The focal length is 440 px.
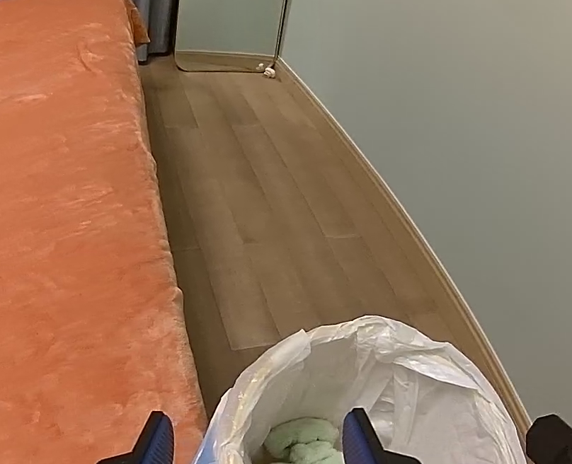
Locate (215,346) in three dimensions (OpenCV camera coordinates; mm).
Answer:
(-151, 245, 905)

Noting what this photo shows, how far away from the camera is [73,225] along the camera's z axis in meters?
0.416

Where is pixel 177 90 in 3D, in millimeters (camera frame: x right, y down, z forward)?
(-437, -603, 1716)

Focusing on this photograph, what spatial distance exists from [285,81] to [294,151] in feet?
1.893

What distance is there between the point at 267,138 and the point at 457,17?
80.4cm

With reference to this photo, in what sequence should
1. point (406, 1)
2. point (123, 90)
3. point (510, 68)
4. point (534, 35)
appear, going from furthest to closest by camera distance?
point (406, 1) > point (510, 68) > point (534, 35) > point (123, 90)

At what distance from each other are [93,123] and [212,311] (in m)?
0.541

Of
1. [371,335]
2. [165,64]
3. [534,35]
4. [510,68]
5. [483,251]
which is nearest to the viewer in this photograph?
[371,335]

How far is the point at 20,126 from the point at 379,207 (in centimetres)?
109.8

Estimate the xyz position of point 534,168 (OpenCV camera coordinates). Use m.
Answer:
(0.561, -0.164, 0.872)

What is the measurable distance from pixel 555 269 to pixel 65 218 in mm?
931

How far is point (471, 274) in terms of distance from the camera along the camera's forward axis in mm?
1080

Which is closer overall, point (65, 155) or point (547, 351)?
point (65, 155)

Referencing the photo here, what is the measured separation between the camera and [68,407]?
0.280 meters

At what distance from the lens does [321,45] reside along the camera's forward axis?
5.472 ft

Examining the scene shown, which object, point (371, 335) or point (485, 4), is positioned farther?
point (485, 4)

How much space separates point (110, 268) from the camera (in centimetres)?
38.9

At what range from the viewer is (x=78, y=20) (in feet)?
2.911

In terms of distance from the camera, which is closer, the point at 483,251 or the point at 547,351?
the point at 547,351

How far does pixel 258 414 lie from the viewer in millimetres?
307

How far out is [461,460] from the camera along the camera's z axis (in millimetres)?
352

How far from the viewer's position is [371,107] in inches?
56.16

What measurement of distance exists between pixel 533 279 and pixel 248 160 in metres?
0.944
